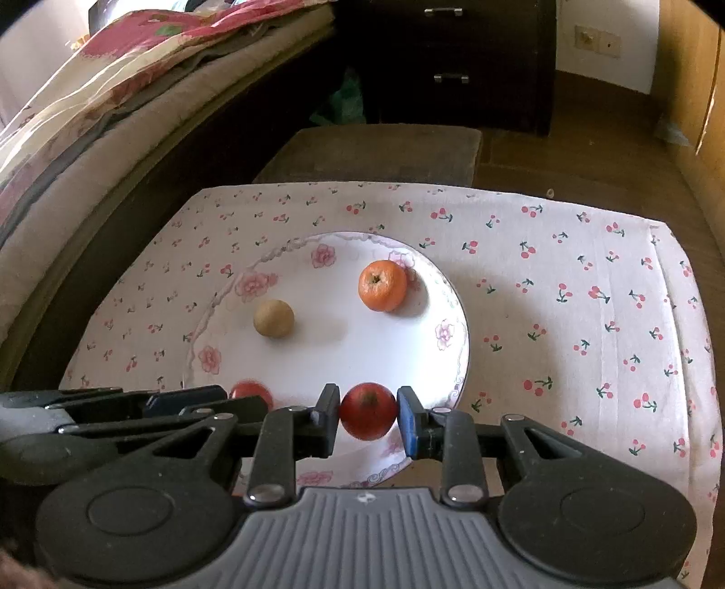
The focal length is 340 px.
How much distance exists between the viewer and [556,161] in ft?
2.36

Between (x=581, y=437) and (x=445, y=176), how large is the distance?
28.3 centimetres

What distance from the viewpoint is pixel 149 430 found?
102mm

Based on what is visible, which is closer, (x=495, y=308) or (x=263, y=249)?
(x=495, y=308)

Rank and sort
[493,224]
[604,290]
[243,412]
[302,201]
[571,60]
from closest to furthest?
[243,412], [604,290], [493,224], [302,201], [571,60]

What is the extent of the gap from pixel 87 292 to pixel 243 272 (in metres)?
0.25

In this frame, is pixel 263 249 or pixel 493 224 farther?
pixel 263 249

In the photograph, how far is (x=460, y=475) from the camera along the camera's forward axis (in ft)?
0.20

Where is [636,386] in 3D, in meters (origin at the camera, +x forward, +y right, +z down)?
(0.167, 0.180, 0.048)

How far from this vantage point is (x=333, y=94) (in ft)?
2.42

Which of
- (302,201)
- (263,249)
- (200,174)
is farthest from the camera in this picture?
(200,174)

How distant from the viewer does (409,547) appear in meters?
0.04

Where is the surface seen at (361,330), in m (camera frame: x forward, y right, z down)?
(0.230, -0.003, 0.011)

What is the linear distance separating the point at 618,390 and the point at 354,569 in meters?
0.21

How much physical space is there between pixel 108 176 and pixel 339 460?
1.354ft

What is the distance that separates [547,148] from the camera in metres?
0.75

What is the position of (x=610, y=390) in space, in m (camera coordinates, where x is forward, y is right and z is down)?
(0.172, 0.158, 0.050)

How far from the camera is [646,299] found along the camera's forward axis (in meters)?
0.20

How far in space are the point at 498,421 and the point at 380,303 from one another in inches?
4.16

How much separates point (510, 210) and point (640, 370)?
0.17 meters

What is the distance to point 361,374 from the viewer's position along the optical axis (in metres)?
0.21

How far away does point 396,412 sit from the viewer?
0.434 ft

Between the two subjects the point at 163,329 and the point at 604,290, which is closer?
the point at 604,290
